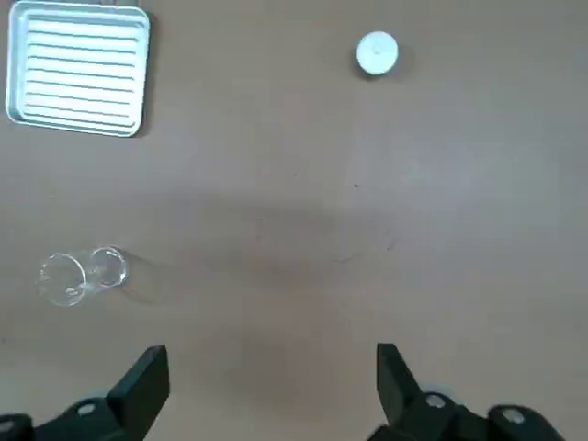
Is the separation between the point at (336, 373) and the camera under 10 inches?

no

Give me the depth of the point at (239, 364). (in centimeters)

57.2 centimeters

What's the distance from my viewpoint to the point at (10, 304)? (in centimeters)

65.3 centimeters

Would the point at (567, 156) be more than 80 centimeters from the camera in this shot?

no

